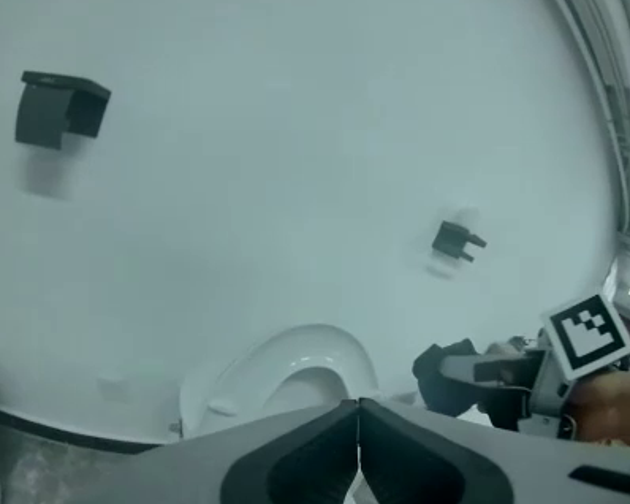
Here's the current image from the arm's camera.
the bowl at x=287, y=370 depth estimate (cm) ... 32.2
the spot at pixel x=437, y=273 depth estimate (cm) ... 80.3
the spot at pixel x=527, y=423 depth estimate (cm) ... 13.0
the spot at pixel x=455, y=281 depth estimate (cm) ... 84.9
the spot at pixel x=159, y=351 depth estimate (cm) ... 56.9
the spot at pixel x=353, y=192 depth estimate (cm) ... 62.4
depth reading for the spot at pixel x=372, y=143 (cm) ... 59.8
